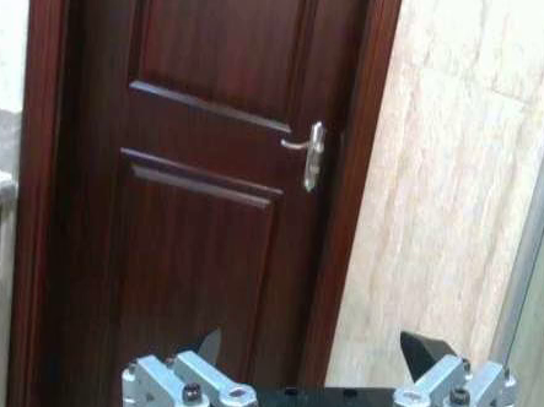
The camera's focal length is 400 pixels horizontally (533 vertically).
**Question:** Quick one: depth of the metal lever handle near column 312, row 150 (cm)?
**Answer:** Looks like 114.3 cm.

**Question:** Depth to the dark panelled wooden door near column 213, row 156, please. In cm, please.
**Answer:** Around 114.0 cm.

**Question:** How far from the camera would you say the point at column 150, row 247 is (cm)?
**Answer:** It's about 117.1 cm away.

